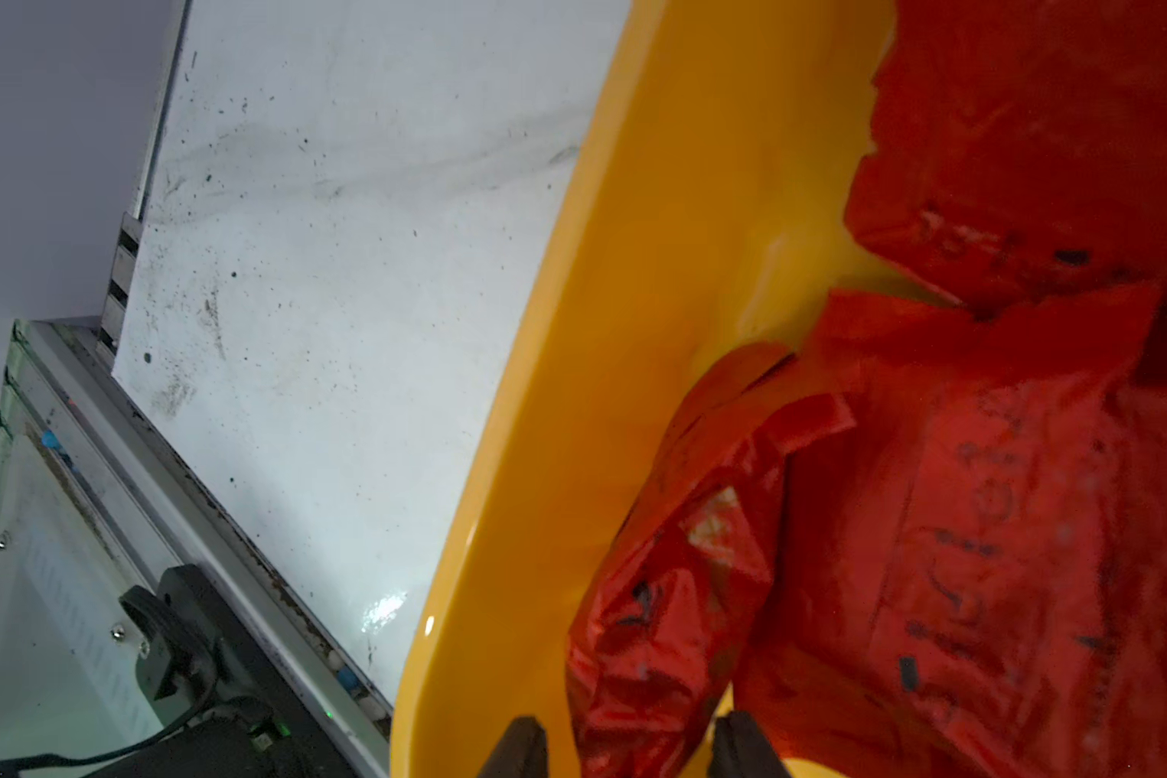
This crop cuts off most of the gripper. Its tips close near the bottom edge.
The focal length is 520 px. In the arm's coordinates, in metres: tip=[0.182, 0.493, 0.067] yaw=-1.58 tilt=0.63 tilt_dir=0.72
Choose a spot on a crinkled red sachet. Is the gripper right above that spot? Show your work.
Crinkled red sachet: pixel (663, 604)
Where the gripper would land: (628, 741)
Error right in the picture ≈ 0.009 m
Error up in the picture ≈ 0.026 m
Picture right, in the arm's axes = (cos(yaw), sin(yaw)) = (cos(-1.58), sin(-1.58)) = (-0.009, -1.000)
Picture up, in the arm's axes = (-sin(yaw), cos(yaw)) = (1.000, -0.009)
Move = error right * picture right + error up * picture up = 0.009 * (-0.009, -1.000) + 0.026 * (1.000, -0.009) = (0.026, -0.009) m
New position = tip + move = (0.182, 0.493) + (0.026, -0.009) = (0.208, 0.484) m
Length of the move = sqrt(0.026^2 + (-0.009)^2) = 0.028 m
Lined up (within 0.02 m)? 0.028 >= 0.02, so no
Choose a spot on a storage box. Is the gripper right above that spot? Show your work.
Storage box: pixel (615, 317)
Where the gripper would land: (628, 741)
Error right in the picture ≈ -0.002 m
Error up in the picture ≈ 0.073 m
Picture right, in the arm's axes = (cos(yaw), sin(yaw)) = (cos(-1.58), sin(-1.58)) = (-0.009, -1.000)
Picture up, in the arm's axes = (-sin(yaw), cos(yaw)) = (1.000, -0.009)
Move = error right * picture right + error up * picture up = -0.002 * (-0.009, -1.000) + 0.073 * (1.000, -0.009) = (0.073, 0.001) m
New position = tip + move = (0.182, 0.493) + (0.073, 0.001) = (0.255, 0.494) m
Length of the move = sqrt(0.073^2 + 0.001^2) = 0.073 m
Lined up (within 0.02 m)? 0.073 >= 0.02, so no
